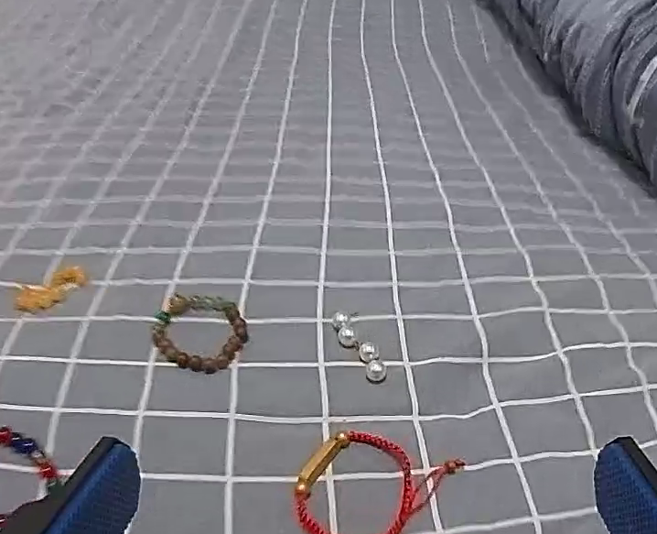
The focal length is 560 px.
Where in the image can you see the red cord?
[354,499]

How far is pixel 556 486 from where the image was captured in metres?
0.26

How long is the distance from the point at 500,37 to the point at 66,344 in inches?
32.79

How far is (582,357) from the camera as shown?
12.79 inches

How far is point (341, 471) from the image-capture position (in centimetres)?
27.0

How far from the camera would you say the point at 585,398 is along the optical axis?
0.30m

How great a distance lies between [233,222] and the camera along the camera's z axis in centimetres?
43.9

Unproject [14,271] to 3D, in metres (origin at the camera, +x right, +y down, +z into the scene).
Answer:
(-0.235, 0.001, 0.375)

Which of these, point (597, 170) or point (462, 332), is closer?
point (462, 332)

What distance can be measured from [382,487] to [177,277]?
200 millimetres

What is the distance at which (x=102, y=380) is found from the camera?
0.30 m

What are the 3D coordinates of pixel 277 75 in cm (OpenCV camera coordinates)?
(-6.9, -25.1, 71.2)

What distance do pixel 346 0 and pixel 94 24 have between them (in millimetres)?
439

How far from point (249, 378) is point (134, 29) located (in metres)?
0.74

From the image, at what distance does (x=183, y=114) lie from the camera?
0.61 m

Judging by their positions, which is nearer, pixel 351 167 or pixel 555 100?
pixel 351 167

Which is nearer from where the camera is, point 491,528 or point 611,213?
point 491,528

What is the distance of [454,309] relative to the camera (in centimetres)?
36.3
